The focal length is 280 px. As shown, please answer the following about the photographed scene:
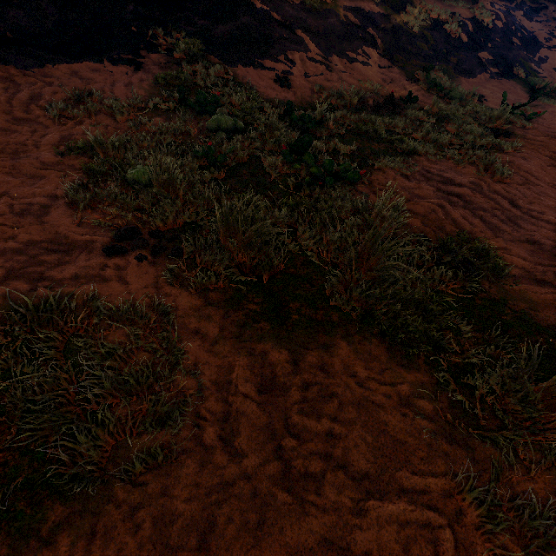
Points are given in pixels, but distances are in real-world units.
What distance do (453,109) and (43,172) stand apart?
8.84 m

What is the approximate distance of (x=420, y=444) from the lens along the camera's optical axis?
4.83 ft

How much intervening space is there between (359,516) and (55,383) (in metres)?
1.62

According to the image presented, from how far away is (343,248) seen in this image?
2.58 m

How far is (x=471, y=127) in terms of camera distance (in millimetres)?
5859

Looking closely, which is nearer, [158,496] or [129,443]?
[158,496]

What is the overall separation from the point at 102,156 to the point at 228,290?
8.13ft

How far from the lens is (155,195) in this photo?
274cm

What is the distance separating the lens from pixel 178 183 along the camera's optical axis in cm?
273

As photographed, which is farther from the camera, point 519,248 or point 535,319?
point 519,248

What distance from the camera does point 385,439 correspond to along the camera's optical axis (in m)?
1.48

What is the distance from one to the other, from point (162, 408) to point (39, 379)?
60cm

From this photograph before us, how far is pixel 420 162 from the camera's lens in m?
4.47

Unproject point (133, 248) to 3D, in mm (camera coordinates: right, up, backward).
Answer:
(-1183, 245, -2273)

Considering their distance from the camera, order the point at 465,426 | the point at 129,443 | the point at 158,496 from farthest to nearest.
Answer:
the point at 465,426 → the point at 129,443 → the point at 158,496

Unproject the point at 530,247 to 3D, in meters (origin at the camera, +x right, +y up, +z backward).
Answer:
(2.71, 0.33, -2.99)

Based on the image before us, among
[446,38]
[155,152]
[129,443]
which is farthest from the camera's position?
[446,38]

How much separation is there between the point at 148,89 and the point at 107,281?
450cm

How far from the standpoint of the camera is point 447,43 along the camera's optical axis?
412 inches

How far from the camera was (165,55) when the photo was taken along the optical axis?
18.2ft

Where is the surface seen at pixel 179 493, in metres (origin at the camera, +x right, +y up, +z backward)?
(-0.43, -0.95, -1.22)

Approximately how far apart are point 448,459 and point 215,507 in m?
1.17

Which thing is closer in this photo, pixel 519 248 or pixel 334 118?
pixel 519 248
